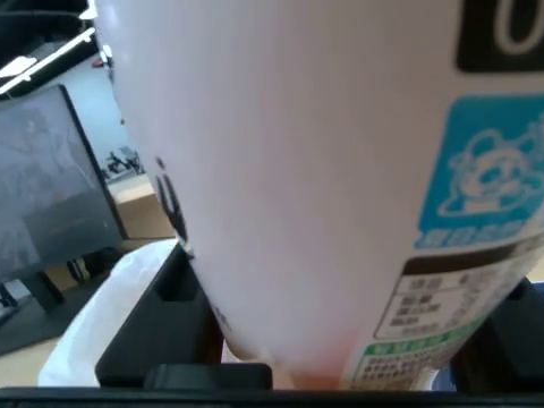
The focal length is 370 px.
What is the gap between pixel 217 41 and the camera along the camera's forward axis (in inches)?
1.50

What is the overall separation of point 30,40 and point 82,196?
3.46 meters

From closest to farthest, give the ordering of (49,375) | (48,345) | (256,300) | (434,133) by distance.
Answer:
1. (434,133)
2. (256,300)
3. (49,375)
4. (48,345)

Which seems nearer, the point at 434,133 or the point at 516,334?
the point at 434,133

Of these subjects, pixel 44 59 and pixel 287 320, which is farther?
pixel 44 59

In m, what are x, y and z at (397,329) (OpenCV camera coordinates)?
(0.021, 0.021, 0.061)

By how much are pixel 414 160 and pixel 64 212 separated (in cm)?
74.0

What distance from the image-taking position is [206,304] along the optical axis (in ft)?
0.27

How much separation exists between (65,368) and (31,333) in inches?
17.94

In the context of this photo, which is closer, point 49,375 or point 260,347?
point 260,347

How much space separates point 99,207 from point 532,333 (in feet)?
2.26

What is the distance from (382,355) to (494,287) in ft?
0.08

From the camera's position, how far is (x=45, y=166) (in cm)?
66.9

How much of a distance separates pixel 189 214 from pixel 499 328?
63 millimetres

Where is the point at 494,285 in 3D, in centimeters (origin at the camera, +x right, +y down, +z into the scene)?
(3.6, 1.3, 5.7)

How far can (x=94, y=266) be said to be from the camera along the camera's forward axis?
0.88 metres

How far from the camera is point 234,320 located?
0.240 ft

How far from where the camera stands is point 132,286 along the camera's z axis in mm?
433

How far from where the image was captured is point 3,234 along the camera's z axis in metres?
0.70

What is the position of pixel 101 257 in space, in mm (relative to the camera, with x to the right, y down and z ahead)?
(-387, 123, 880)

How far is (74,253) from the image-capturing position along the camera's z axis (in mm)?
686

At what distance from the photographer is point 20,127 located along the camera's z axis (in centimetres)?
66.6

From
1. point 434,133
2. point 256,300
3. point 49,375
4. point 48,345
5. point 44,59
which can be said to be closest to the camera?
point 434,133
